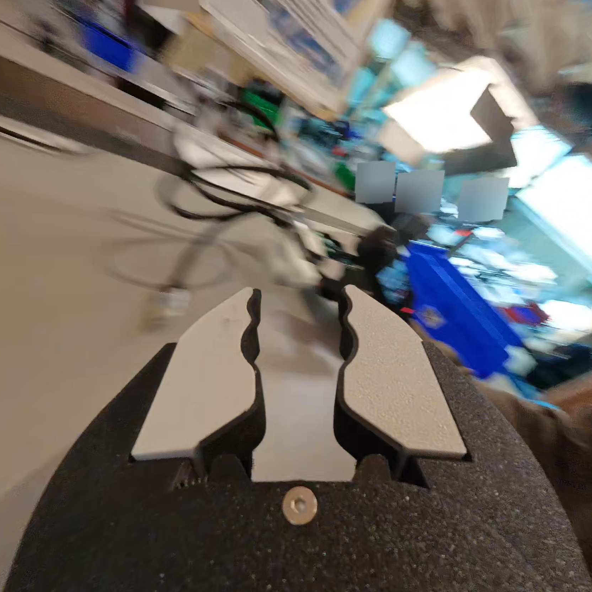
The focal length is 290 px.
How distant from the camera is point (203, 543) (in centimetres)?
4.3

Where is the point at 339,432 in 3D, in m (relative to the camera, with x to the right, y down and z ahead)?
(0.012, 0.037, 0.074)

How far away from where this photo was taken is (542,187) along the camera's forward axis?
500.9 centimetres

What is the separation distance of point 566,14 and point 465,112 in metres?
5.213

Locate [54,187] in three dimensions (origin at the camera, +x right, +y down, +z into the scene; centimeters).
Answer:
(-22.7, -10.0, 28.0)

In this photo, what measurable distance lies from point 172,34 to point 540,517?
2.986 m

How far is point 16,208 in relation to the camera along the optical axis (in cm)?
24.4

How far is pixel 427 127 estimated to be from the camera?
29.85 inches

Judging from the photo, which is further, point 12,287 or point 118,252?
point 118,252

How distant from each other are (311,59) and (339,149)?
4544 mm

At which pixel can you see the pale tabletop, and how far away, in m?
(34,302), 0.205 m

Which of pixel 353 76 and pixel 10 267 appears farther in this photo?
pixel 353 76

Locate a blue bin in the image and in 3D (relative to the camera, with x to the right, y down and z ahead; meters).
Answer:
[454,302], at (0.309, 0.016, 0.548)

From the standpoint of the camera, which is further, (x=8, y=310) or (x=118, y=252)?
(x=118, y=252)

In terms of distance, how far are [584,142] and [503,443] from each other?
2.007 m

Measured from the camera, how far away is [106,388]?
0.195 metres

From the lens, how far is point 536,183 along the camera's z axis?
5.033 m

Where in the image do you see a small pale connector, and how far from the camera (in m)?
[171, 302], 0.269 m

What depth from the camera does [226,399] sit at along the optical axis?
0.072m

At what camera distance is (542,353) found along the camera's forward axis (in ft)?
10.817
